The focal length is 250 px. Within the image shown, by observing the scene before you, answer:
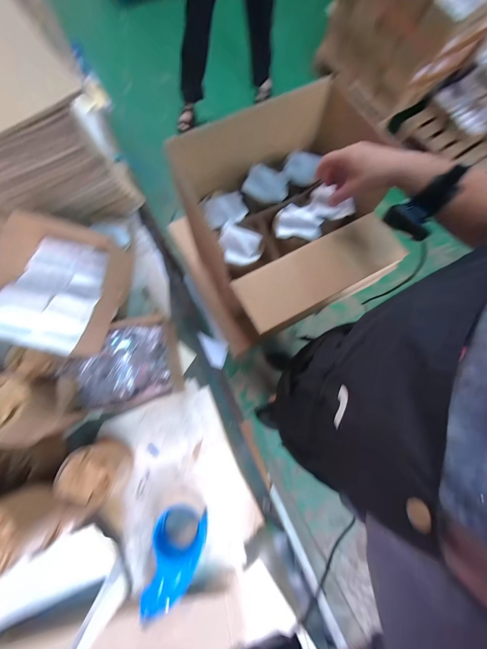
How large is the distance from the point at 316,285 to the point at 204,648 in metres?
0.617

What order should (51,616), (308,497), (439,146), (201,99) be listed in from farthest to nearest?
(201,99) → (439,146) → (308,497) → (51,616)

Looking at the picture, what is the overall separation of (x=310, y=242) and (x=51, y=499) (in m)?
0.609

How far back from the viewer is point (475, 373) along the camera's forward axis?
6.52 inches

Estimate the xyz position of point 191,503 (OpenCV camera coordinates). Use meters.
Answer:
(-0.095, 0.329, 0.451)

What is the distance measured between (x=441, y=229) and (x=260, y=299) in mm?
290

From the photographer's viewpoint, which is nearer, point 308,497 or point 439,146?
point 308,497

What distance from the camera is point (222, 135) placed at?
1.662ft

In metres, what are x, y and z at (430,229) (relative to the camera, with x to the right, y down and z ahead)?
(0.285, -0.145, 0.375)

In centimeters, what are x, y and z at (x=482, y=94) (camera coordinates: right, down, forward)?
(131.2, -126.2, 134.7)

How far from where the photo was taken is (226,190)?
674 millimetres

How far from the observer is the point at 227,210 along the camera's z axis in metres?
0.497

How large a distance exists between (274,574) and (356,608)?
1.038m

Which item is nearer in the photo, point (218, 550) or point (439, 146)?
point (218, 550)

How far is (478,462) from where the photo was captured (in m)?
0.141

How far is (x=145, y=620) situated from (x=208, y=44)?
8.055 ft

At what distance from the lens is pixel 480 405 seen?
15.6 cm

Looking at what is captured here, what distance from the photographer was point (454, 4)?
3.923 feet

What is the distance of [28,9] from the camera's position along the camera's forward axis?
2.836 feet

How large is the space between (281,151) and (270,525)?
76.2cm

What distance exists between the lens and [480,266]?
18.7cm

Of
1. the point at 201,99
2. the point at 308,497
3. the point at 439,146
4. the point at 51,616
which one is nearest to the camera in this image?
the point at 51,616
